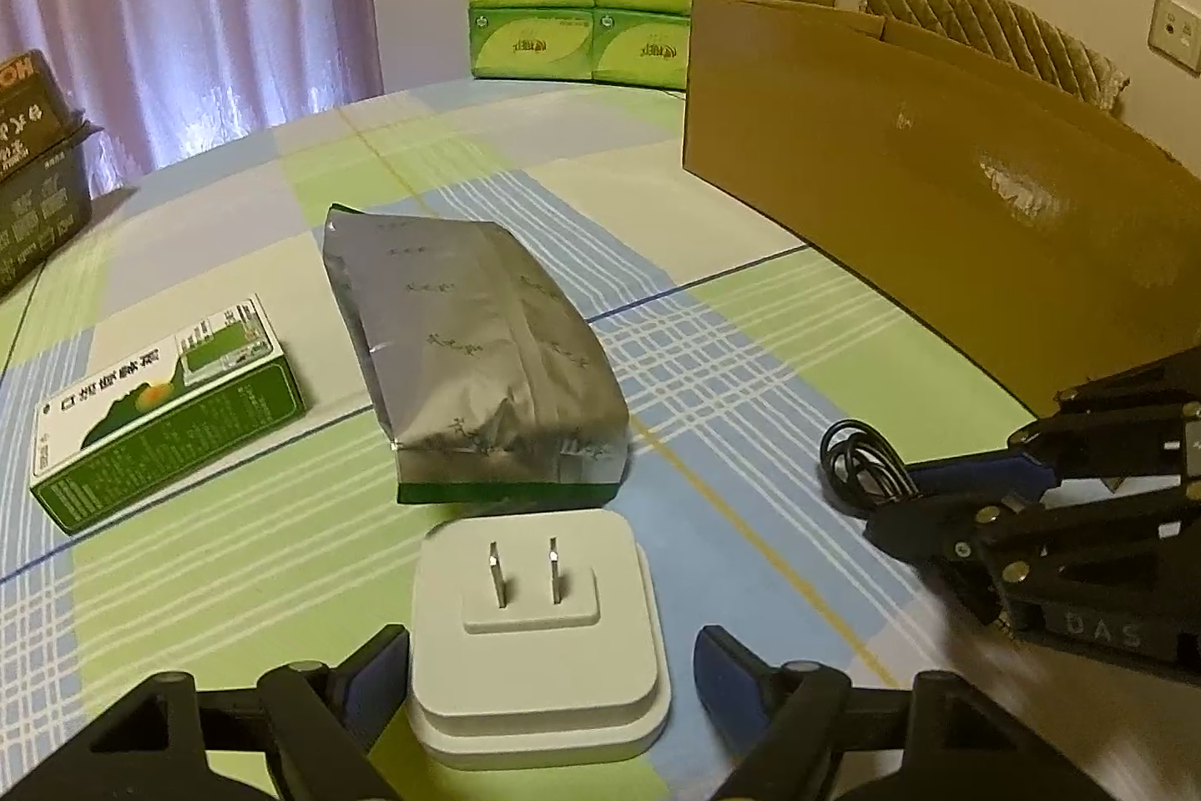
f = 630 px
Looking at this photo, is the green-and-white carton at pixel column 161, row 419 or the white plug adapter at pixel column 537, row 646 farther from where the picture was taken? green-and-white carton
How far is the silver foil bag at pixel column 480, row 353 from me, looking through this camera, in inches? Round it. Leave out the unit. 7
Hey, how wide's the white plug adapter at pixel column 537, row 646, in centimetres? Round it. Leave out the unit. 6
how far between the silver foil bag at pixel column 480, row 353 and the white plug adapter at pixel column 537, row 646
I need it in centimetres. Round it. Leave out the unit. 9
